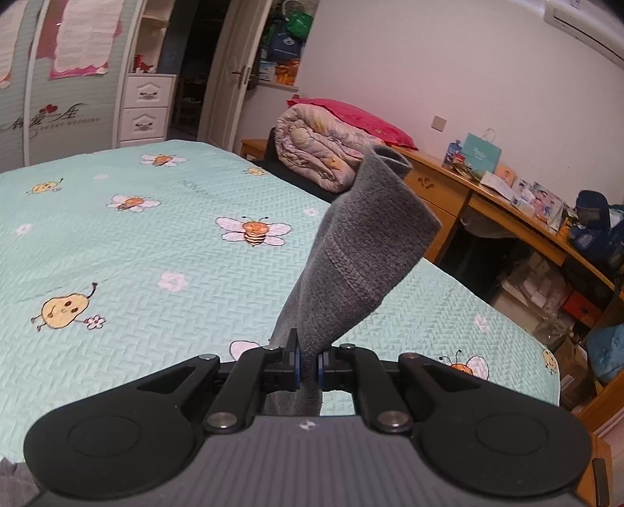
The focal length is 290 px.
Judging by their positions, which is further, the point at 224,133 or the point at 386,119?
the point at 224,133

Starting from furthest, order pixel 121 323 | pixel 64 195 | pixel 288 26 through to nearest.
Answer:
pixel 288 26, pixel 64 195, pixel 121 323

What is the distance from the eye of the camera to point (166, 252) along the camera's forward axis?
1.715ft

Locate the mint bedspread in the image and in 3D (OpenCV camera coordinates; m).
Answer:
(116, 254), at (-0.365, -0.023, 0.471)

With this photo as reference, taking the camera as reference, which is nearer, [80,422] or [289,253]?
[80,422]

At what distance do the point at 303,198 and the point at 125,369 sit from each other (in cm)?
74.7

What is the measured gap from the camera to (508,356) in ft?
1.712

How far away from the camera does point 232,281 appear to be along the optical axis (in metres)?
0.512

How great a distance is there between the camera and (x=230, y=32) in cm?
212.3

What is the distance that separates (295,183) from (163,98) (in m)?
1.291

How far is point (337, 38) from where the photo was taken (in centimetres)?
176.0

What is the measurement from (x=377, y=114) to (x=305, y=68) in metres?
0.800

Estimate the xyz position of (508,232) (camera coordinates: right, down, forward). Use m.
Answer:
(0.950, -0.162, 1.140)

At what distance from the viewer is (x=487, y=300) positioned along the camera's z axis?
1.413m

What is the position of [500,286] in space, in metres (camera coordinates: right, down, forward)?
(1.045, 0.109, 1.340)

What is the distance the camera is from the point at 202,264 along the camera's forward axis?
52.6 centimetres

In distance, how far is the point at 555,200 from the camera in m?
1.258

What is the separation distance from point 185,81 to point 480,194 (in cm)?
443.0
